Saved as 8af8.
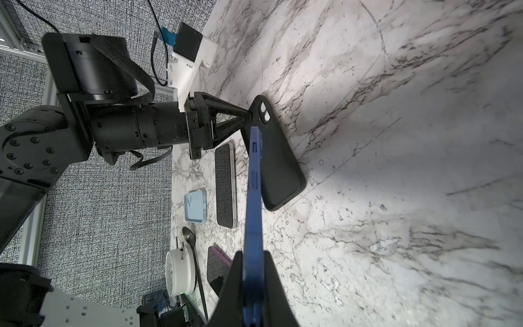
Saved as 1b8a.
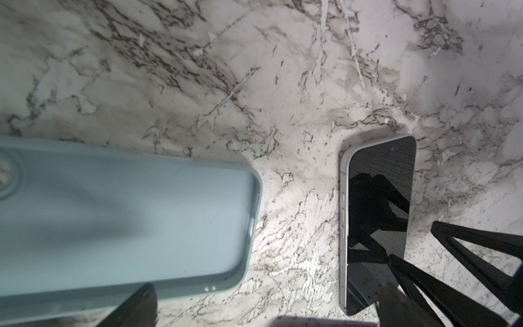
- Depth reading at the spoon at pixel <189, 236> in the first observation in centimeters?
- Roughly 49.1 cm
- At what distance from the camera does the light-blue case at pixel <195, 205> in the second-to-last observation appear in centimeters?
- Roughly 49.4 cm
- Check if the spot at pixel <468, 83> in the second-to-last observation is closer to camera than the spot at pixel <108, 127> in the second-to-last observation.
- Yes
